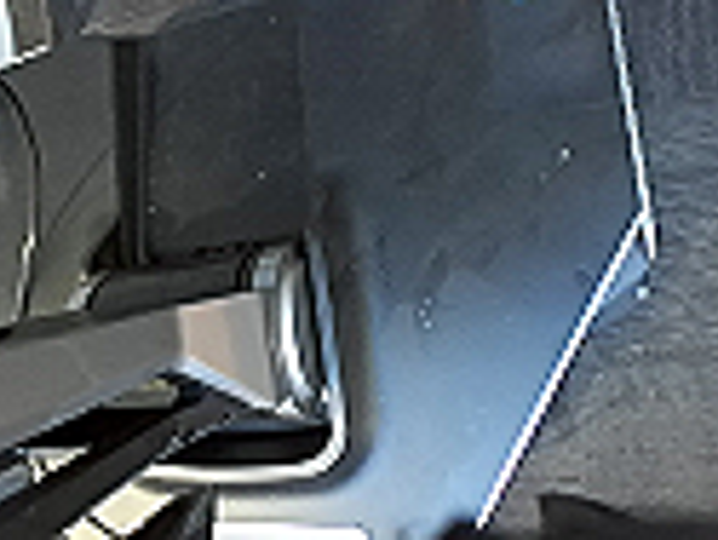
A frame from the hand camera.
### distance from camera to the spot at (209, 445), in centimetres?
44.0 centimetres

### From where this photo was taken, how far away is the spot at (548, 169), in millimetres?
391 millimetres

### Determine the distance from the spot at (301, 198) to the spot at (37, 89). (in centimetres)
30.9 centimetres

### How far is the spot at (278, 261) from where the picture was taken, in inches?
14.0 inches

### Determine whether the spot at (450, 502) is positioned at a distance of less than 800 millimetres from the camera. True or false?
true

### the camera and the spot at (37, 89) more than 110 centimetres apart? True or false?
false

